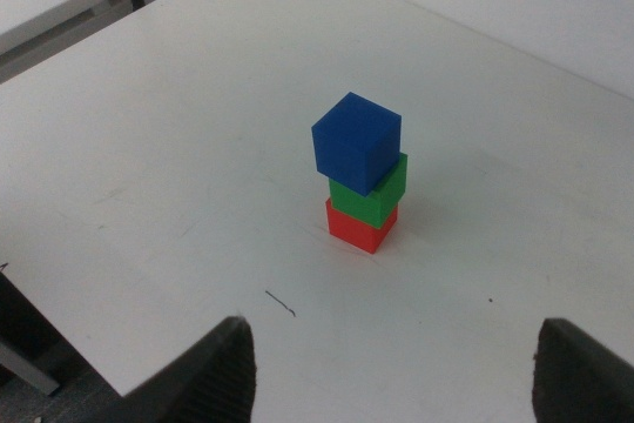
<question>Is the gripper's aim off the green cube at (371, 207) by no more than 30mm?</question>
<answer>No.</answer>
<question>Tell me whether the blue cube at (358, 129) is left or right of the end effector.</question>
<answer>Left.</answer>
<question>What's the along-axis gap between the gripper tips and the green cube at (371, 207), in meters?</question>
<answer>0.323m.</answer>
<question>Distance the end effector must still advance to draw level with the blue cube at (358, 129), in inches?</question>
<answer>11.8in.</answer>
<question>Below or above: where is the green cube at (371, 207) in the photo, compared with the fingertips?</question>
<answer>Above.</answer>
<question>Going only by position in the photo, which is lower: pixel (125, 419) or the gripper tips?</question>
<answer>Pixel (125, 419).</answer>
